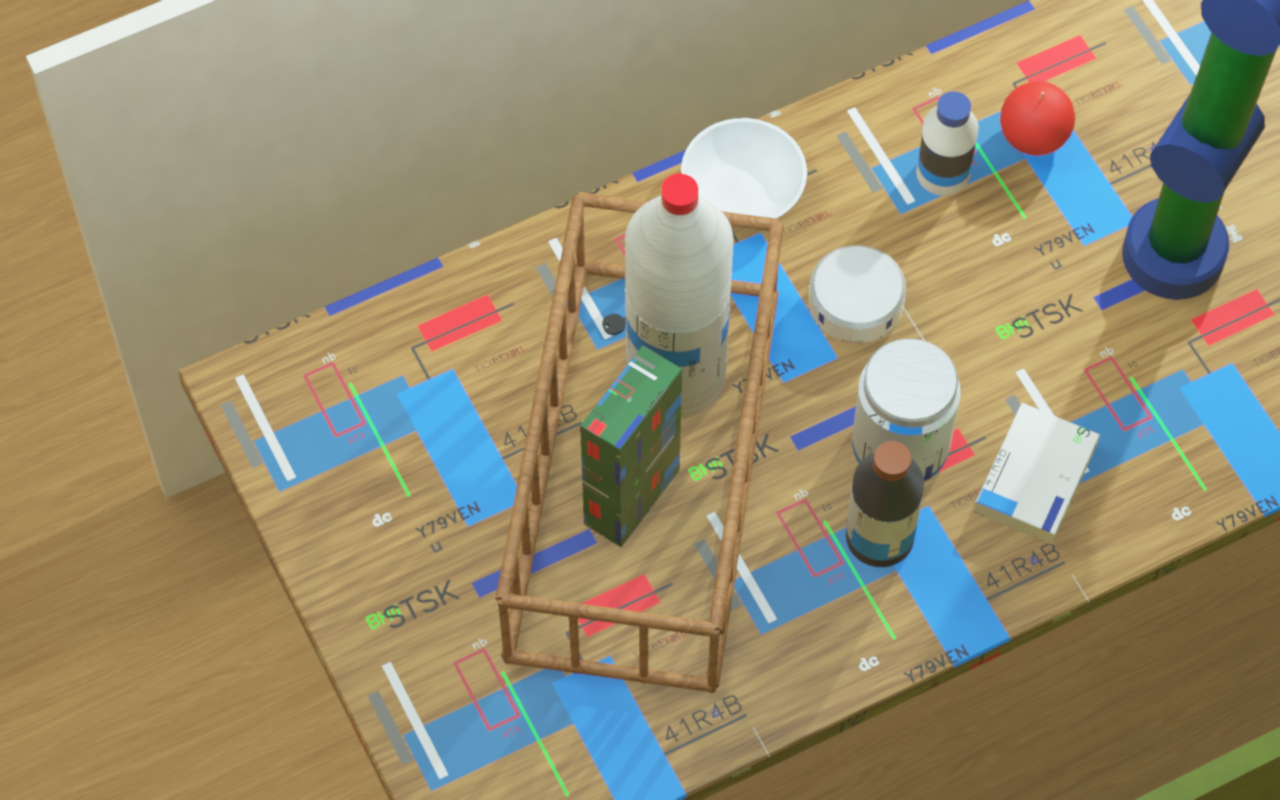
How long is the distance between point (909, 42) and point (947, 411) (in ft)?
2.932

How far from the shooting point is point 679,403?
101.18 inches

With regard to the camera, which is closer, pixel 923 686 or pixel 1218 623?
pixel 923 686

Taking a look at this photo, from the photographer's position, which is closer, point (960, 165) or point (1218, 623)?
point (960, 165)

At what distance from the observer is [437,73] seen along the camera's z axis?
2.991m

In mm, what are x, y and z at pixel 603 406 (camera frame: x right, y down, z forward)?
(-30, 5, 2505)

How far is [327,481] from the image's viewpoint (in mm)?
2682

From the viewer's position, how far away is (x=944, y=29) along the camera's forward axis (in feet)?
11.151

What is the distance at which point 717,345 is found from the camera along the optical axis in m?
2.626

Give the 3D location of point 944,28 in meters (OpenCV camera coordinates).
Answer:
(0.334, -0.407, 3.397)

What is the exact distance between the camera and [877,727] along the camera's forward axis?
3309 millimetres

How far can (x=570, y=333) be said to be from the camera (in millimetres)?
2735

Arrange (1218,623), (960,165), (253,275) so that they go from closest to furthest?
(960,165), (253,275), (1218,623)

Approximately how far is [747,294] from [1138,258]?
0.348m

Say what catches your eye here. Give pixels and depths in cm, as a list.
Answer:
- can (857, 294): 272.9 cm
- key (614, 324): 275.1 cm

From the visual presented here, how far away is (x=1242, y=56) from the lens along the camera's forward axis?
96.55 inches

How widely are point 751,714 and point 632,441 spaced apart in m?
0.260

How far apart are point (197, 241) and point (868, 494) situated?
82.2 centimetres
